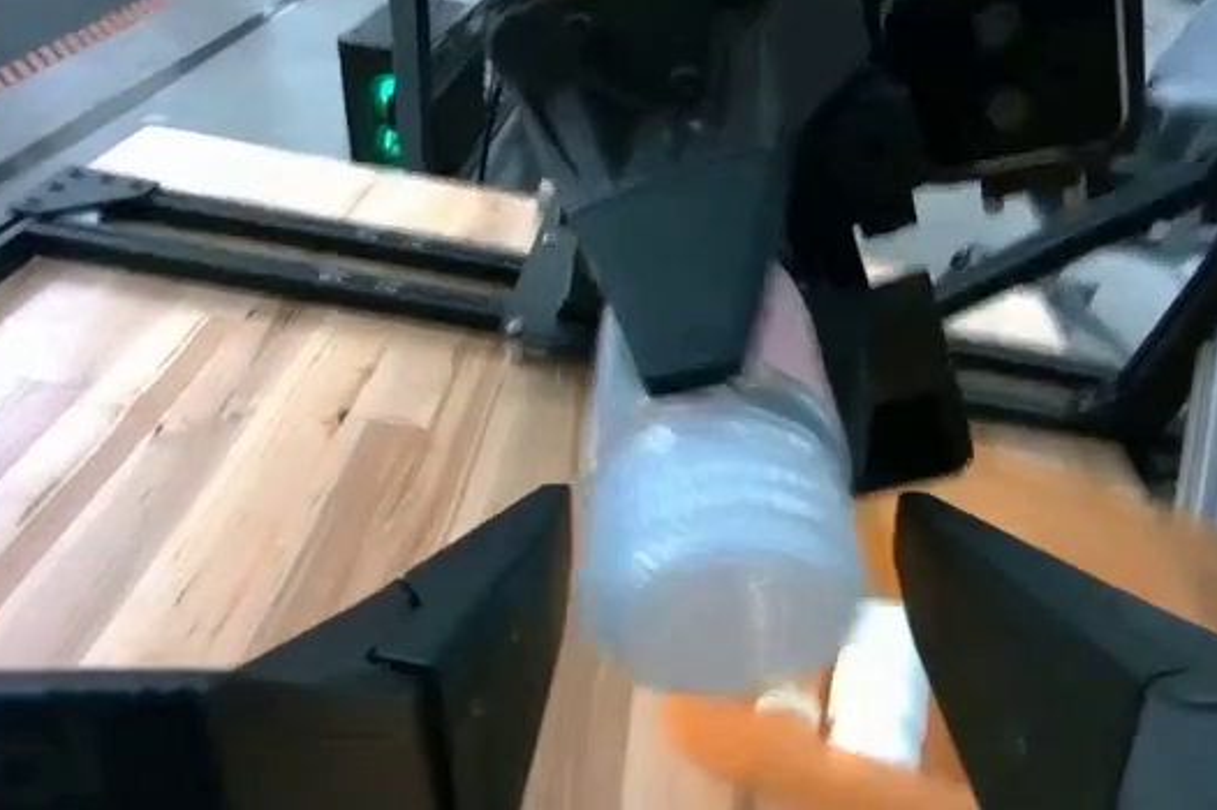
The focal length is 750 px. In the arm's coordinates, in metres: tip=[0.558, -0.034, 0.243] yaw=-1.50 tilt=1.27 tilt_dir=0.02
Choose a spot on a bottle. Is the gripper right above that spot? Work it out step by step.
Bottle: pixel (720, 570)
Going straight down, the gripper lands at: (745, 530)
Gap right in the picture ≈ -0.006 m
Gap up in the picture ≈ -0.019 m
Picture right, in the arm's axes = (cos(yaw), sin(yaw)) = (cos(-1.50), sin(-1.50)) = (0.071, -0.997)
Picture up, in the arm's axes = (-sin(yaw), cos(yaw)) = (0.997, 0.071)
Move = gap right × picture right + gap up × picture up = -0.006 × (0.071, -0.997) + (-0.019) × (0.997, 0.071) = (-0.019, 0.005) m
Goal = tip + move = (0.558, -0.034) + (-0.019, 0.005) = (0.539, -0.029) m
Distance to move = √((-0.019)² + 0.005²) = 0.01965 m
Lined up (within 0.02 m)? 0.01965 < 0.02, so yes
